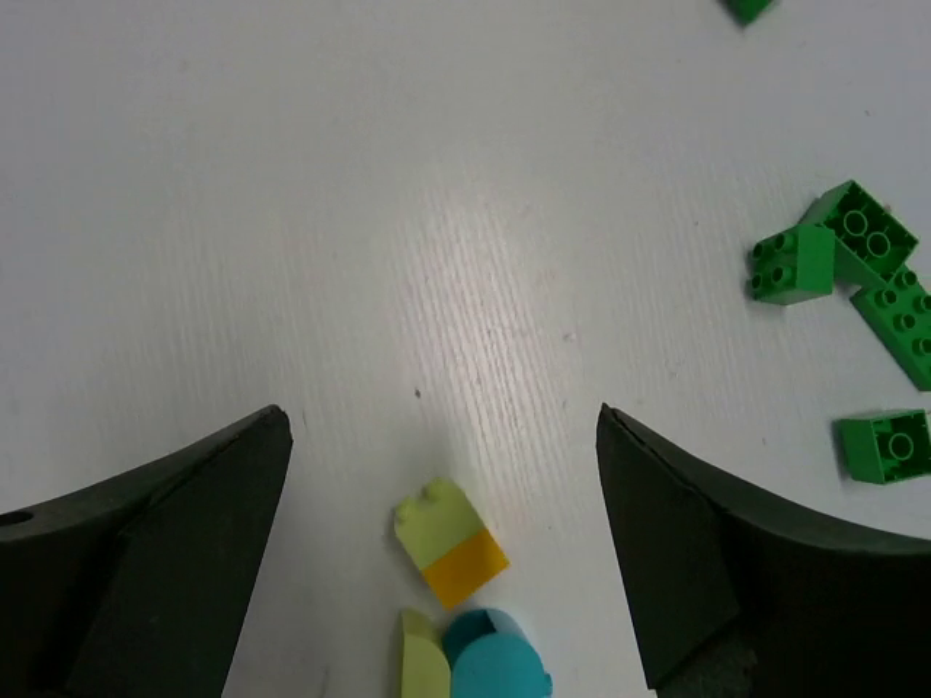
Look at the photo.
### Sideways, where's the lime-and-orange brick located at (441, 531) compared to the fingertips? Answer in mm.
4 to the left

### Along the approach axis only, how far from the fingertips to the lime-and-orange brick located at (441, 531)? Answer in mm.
10

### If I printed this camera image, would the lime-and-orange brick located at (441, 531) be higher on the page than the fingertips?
no

